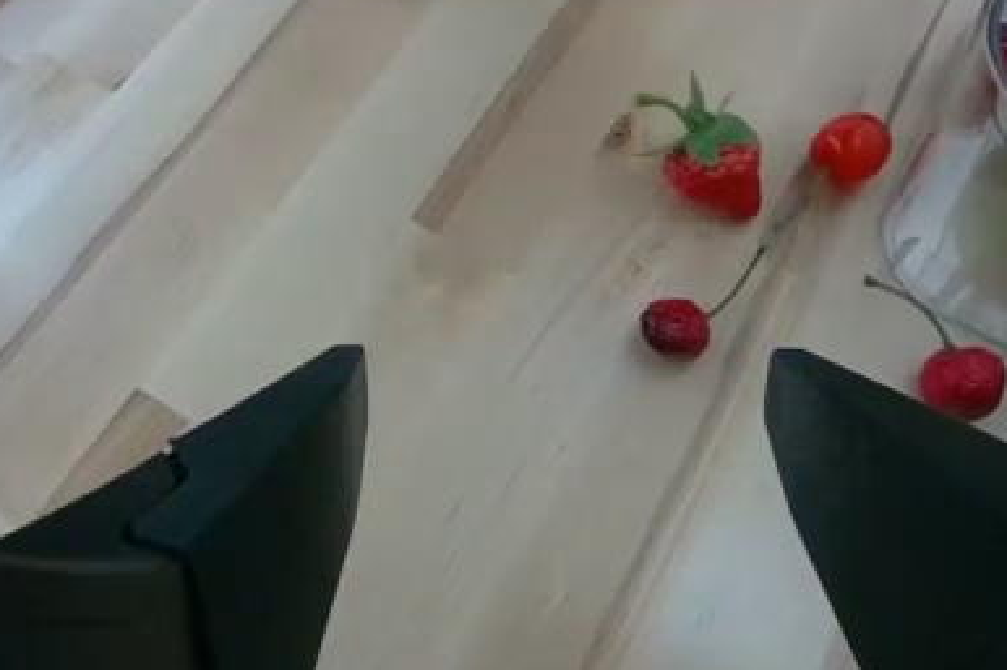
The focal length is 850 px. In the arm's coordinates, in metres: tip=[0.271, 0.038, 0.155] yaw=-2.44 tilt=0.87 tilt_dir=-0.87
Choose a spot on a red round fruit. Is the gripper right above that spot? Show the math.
Red round fruit: pixel (854, 139)
Spot straight below the gripper: (529, 568)
Offset right in the image ≈ 0.111 m
Offset up in the image ≈ 0.130 m
Image right, in the arm's axes = (cos(yaw), sin(yaw)) = (cos(-2.44), sin(-2.44)) = (-0.764, -0.645)
Image up, in the arm's axes = (-sin(yaw), cos(yaw)) = (0.645, -0.764)
Move = offset right × image right + offset up × image up = 0.111 × (-0.764, -0.645) + 0.130 × (0.645, -0.764) = (-0.001, -0.171) m
Target = tip + move = (0.271, 0.038) + (-0.001, -0.171) = (0.270, -0.133) m
Length of the move = √((-0.001)² + (-0.171)²) = 0.171 m
Lined up (within 0.02 m)? 0.171 ≥ 0.02, so no
